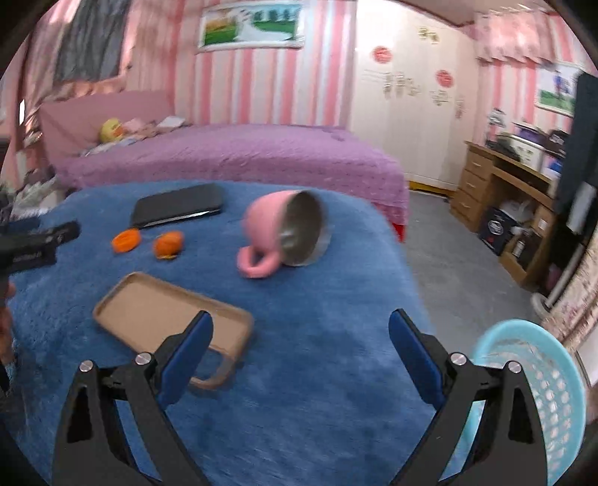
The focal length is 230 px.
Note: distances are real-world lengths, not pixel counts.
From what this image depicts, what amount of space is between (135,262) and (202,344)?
0.655 feet

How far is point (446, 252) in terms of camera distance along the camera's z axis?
1.26 meters

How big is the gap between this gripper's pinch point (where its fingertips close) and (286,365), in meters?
0.05

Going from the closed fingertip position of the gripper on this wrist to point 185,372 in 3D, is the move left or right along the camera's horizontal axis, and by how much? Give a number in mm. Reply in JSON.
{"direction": "left", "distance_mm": 48}

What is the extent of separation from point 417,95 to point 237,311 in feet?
8.43

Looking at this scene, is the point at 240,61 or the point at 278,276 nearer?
the point at 278,276

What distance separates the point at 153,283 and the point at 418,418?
256mm

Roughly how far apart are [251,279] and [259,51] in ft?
9.70

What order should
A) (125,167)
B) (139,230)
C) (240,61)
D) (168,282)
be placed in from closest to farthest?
1. (168,282)
2. (139,230)
3. (125,167)
4. (240,61)

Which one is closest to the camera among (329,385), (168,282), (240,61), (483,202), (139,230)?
(329,385)

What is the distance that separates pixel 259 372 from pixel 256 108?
2903 mm

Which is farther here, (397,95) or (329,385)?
(397,95)

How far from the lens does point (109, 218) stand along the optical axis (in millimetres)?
292

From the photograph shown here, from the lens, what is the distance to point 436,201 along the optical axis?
2.11m

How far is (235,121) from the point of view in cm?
248.0

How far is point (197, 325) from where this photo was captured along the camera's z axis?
9.4cm

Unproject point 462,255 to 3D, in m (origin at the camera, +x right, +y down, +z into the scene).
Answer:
(1.079, 0.064, 1.249)

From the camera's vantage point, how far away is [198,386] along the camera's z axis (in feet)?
0.41

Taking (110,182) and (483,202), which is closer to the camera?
(110,182)

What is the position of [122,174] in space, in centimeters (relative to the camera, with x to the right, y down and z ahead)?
(-88.3, -35.3, 85.9)

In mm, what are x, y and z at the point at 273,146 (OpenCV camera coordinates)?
(-115, -433, 939)

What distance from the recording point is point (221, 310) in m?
0.18

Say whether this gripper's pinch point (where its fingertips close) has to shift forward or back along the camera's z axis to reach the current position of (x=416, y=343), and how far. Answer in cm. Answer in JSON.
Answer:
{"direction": "back", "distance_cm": 5.0}

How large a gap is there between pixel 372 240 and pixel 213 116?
292.6 centimetres

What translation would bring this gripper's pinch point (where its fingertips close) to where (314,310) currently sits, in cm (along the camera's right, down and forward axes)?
(1.2, 1.9, 6.2)

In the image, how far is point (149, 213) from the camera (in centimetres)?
29.2

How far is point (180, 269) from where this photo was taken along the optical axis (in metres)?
0.22
